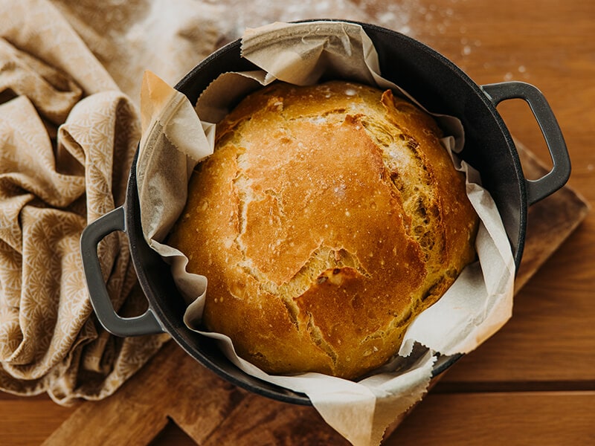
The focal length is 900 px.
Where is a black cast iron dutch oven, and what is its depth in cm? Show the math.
Pixel: (431, 94)
Edge pixels: (92, 302), (538, 94)
Size in the image = sqrt((538 - 92)**2 + (302 - 94)**2) = 492 px
True size ~ 31.7 cm
Depth = focal length * true size / size in the image = 900 * 31.7 / 492 = 58.0 cm
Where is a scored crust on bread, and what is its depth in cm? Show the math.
Pixel: (324, 226)
Edge pixels: (255, 364), (391, 94)
Size in the image = sqrt((391 - 255)**2 + (364 - 94)**2) = 302 px
True size ~ 19.1 cm
Depth = focal length * true size / size in the image = 900 * 19.1 / 302 = 56.9 cm
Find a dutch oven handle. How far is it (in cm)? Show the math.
Pixel: (100, 285)
Edge pixels: (92, 224), (128, 335)
Size in the image = sqrt((128 - 92)**2 + (335 - 224)**2) = 117 px
True size ~ 7.3 cm
Depth = focal length * true size / size in the image = 900 * 7.3 / 117 = 56.2 cm
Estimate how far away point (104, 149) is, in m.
0.651
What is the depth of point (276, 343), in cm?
57.3
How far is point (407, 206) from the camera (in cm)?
57.1
